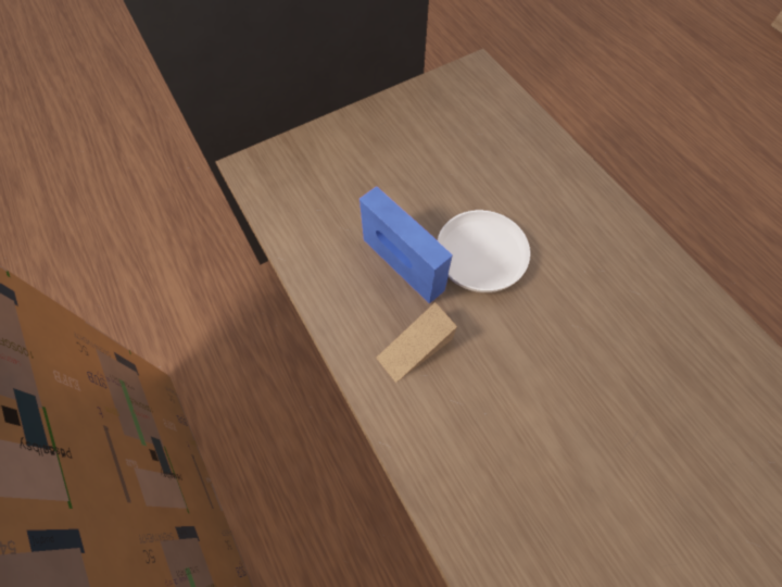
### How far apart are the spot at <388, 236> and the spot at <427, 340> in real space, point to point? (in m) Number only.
0.141

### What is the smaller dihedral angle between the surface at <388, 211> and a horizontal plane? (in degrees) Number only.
0

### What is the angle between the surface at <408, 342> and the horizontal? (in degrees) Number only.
25

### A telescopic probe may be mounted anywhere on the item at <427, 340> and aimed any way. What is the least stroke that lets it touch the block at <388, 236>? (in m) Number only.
0.018

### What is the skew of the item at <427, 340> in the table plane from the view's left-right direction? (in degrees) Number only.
38

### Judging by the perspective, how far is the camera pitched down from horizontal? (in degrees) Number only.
64

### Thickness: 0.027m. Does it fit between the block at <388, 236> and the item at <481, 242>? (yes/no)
no

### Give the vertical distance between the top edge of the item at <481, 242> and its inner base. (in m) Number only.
0.016

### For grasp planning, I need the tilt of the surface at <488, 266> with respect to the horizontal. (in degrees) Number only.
0

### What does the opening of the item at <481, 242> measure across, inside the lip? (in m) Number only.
0.124

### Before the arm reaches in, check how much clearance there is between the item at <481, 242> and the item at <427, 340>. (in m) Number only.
0.052

